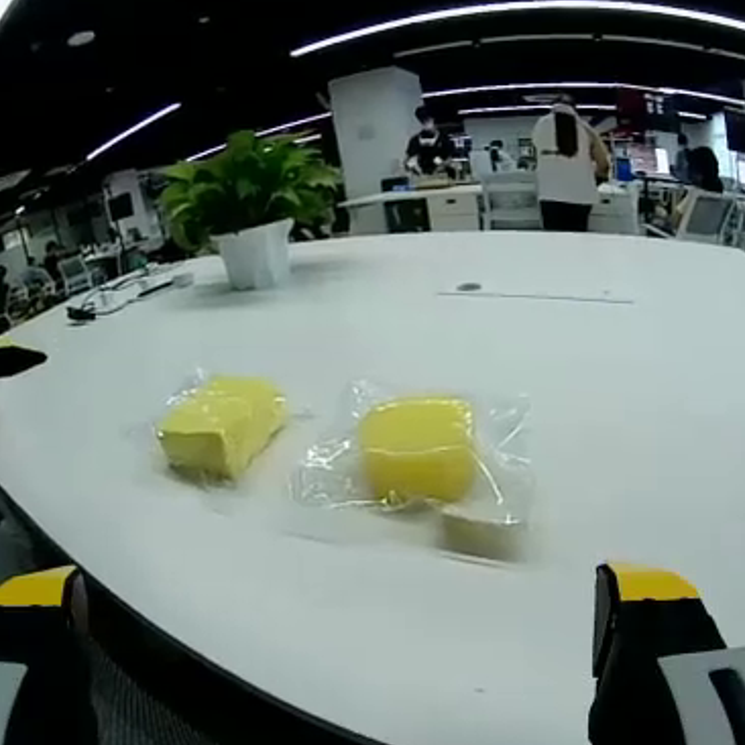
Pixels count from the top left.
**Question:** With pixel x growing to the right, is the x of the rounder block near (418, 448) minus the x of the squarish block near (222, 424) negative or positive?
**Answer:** Positive.

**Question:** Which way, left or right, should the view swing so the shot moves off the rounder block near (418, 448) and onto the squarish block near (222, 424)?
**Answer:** Left.

